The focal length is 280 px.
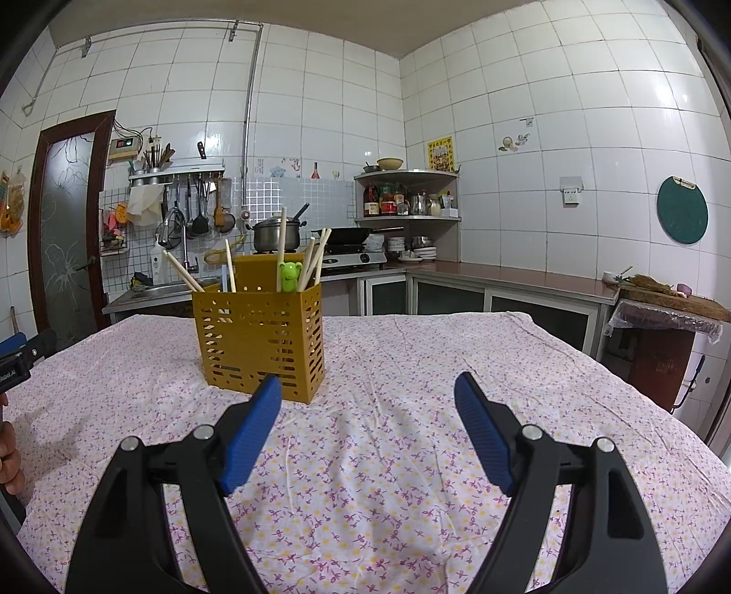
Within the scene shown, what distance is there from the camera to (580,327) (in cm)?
81.5

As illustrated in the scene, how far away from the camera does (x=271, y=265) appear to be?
359 millimetres

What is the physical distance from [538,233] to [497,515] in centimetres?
165.3

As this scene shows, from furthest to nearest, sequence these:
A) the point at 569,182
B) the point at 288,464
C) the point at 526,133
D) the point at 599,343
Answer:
the point at 526,133
the point at 569,182
the point at 599,343
the point at 288,464

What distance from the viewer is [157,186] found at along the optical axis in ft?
3.567

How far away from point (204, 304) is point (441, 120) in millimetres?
2174

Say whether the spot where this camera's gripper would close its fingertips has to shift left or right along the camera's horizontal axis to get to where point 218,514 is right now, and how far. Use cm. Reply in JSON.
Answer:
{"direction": "left", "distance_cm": 3.4}

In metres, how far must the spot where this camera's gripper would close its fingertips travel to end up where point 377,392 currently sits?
0.207

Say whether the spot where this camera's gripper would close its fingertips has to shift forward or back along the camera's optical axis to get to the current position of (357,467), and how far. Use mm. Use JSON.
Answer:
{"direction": "forward", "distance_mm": 75}

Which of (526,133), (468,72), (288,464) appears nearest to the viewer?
(288,464)

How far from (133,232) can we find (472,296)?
1844 mm

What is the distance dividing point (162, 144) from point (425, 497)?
188.5 centimetres

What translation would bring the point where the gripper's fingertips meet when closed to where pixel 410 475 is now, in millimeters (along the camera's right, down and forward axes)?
(34, 103, 61)

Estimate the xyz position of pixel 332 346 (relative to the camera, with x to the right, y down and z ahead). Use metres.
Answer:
(-0.057, 0.078, 0.470)

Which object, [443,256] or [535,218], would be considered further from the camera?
[443,256]

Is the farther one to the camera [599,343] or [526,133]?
[526,133]

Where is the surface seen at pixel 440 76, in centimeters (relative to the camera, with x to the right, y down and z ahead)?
(59.1, -178.8, 165.2)

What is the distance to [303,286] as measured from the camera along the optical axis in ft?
0.936

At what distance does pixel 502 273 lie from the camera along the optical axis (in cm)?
130.8

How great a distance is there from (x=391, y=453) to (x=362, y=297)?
1211 millimetres

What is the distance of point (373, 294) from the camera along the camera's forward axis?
1.465 m

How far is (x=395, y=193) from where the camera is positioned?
1897mm

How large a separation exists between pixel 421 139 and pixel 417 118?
21.4cm

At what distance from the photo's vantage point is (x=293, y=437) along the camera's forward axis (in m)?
0.241

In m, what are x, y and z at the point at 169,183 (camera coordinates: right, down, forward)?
(-1.072, -0.635, 1.158)

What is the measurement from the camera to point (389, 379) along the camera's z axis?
351 mm

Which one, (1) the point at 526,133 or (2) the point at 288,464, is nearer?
(2) the point at 288,464
